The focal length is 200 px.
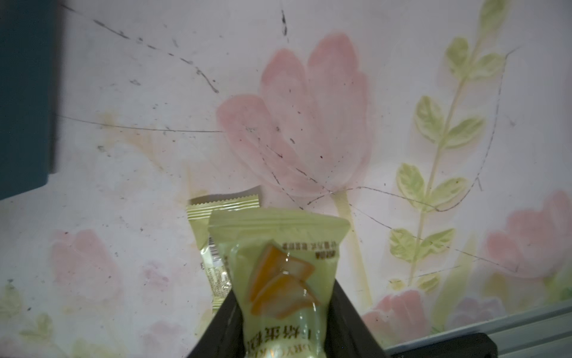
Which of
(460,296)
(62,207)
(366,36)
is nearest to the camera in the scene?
(366,36)

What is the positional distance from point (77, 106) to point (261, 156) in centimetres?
12.6

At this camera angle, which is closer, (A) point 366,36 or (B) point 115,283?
(A) point 366,36

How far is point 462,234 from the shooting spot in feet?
0.544

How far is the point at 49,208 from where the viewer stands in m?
0.151

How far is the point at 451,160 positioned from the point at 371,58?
0.306 feet

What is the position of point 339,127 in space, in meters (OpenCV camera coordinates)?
(0.040, -0.032, 0.142)

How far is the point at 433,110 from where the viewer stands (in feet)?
0.460

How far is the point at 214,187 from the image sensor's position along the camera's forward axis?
0.150 meters

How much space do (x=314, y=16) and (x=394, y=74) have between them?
6.3 centimetres

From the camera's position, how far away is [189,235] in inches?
6.28

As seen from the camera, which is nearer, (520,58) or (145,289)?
(520,58)

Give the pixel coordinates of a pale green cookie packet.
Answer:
(284, 272)

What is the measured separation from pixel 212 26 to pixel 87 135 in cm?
11.0

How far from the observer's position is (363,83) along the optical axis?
13.5cm

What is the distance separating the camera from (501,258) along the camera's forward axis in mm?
173

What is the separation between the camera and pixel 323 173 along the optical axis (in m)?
0.150

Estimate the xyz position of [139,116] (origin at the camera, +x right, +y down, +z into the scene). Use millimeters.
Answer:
(-98, -38, 136)
